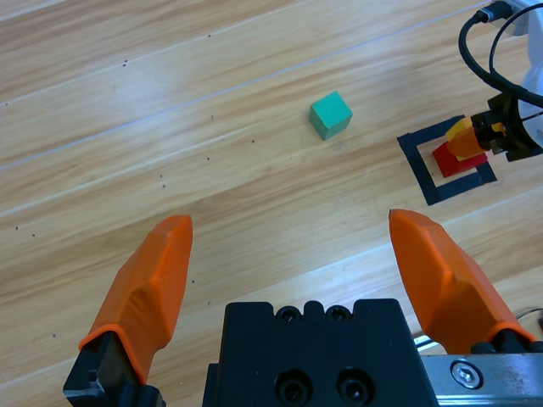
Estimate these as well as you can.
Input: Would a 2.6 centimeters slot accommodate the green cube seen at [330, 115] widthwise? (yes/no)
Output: no
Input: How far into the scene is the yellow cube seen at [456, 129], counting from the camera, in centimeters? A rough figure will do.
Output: about 37 centimeters
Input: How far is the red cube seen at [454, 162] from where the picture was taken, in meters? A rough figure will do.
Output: about 0.41 meters
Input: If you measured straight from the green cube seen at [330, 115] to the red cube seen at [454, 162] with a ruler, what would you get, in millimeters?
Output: about 165 millimeters
